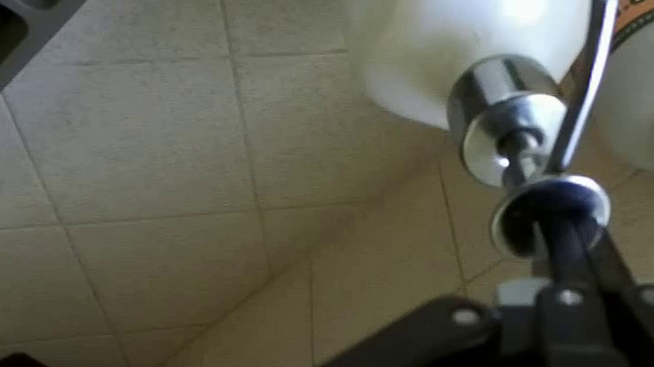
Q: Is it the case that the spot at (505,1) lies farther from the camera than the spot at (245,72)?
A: No.
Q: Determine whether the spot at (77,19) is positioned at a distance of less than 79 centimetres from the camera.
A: Yes.
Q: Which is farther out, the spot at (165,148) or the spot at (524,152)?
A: The spot at (165,148).
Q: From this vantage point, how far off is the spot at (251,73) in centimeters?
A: Approx. 37.2 centimetres.
